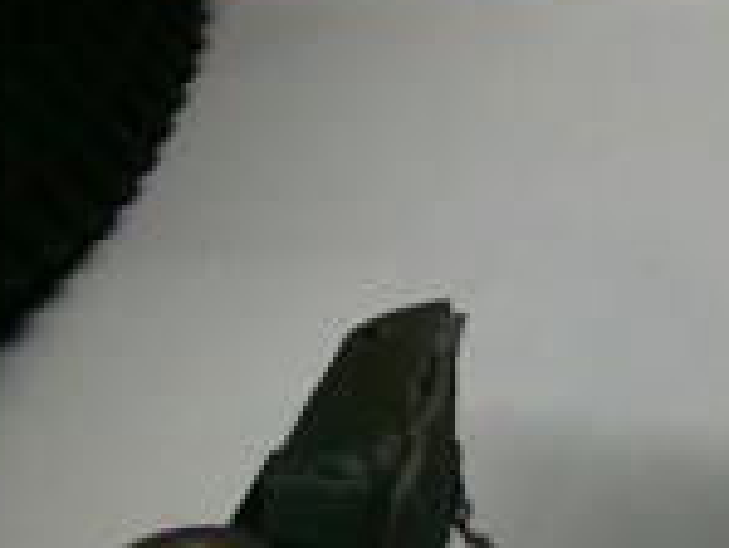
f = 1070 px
**Length of the straight line joining the surface at [7, 408] and the surface at [247, 447]? In cm, please. Digits only.**
4.6

**Okay, the surface at [247, 447] versus the surface at [7, 408]: which one's closer to the camera?**
surface at [247, 447]

**The surface at [716, 217] or the surface at [105, 296], which one's closer?**
surface at [716, 217]

